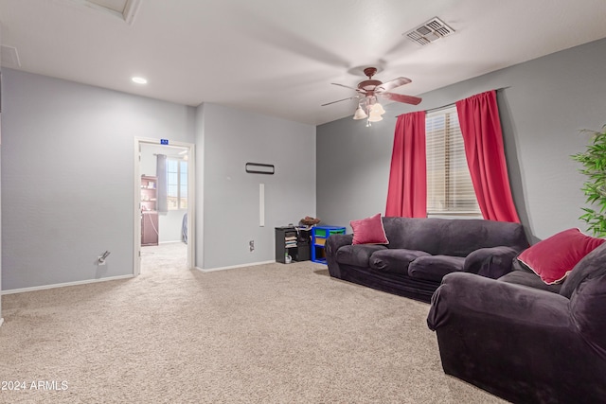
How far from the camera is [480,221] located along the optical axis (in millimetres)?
3570

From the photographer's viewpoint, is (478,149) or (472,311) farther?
(478,149)

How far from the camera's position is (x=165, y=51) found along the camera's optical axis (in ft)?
10.3

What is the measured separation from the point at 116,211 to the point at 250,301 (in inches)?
98.8

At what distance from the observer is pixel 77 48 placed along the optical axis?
3098mm

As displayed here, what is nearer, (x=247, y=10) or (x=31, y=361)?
(x=31, y=361)

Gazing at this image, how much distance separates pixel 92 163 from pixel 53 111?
76 cm

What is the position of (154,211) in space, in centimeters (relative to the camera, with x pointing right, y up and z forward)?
(-404, -26, 809)

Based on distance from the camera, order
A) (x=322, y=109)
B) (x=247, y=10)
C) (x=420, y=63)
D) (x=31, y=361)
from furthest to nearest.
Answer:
(x=322, y=109)
(x=420, y=63)
(x=247, y=10)
(x=31, y=361)

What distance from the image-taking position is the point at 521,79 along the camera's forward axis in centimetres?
343

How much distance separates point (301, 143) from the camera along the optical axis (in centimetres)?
609

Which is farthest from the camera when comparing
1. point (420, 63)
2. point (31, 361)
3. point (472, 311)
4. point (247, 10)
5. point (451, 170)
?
point (451, 170)

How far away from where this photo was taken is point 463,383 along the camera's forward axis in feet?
5.77

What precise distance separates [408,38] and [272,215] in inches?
143

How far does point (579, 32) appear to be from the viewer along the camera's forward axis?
2816mm

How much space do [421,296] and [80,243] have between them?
4.39m

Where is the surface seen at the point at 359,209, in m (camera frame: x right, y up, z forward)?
(1.00, -0.13, 5.29)

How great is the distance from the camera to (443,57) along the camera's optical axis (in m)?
3.29

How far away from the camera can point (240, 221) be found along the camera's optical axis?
5172mm

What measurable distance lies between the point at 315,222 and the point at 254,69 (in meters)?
3.10

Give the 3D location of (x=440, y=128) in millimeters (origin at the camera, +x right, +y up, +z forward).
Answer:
(1978, 1060, 4262)

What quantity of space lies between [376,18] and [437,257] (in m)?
2.45

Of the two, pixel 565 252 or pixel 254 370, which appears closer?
pixel 254 370
